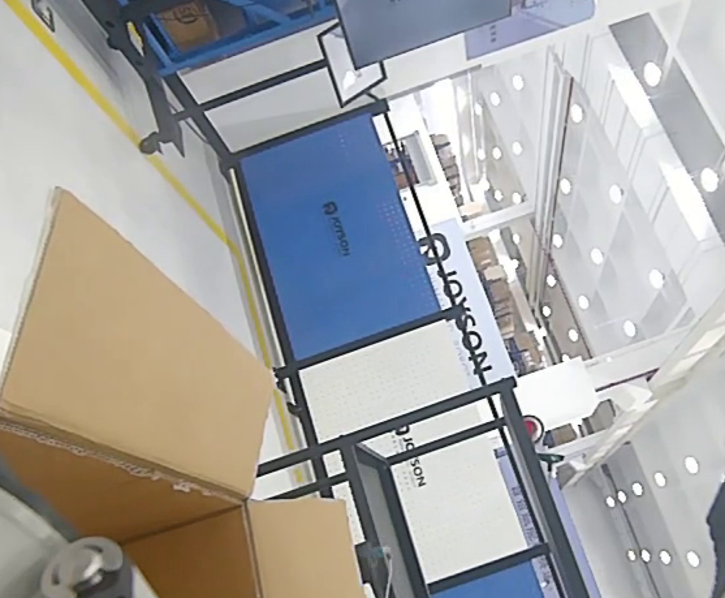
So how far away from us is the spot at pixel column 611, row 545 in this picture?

~5.61 m

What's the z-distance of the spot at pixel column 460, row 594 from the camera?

~2.98 m

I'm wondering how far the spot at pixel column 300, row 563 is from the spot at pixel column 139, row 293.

~0.31 m

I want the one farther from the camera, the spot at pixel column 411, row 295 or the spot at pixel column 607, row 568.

the spot at pixel column 607, row 568

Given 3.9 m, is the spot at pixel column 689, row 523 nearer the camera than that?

nope

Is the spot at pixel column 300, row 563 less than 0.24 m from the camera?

nope

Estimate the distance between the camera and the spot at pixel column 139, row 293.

~0.41 m

